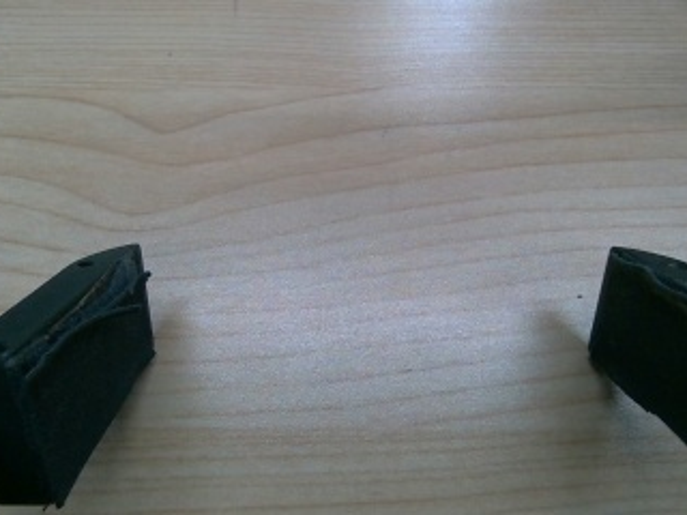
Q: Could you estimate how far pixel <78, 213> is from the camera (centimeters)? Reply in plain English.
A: In this image, the depth of pixel <78, 213> is roughly 12.1 centimeters.
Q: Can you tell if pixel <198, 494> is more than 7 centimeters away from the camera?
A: yes
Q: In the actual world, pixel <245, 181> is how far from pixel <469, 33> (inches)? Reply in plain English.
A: Measured point to point, pixel <245, 181> and pixel <469, 33> are 3.5 inches apart.
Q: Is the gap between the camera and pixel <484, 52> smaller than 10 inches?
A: yes
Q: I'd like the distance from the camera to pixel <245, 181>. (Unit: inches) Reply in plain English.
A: From where the picture was taken, pixel <245, 181> is about 5.0 inches away.
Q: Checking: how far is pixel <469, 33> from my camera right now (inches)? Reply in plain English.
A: The estimated depth of pixel <469, 33> from the camera is 6.1 inches.
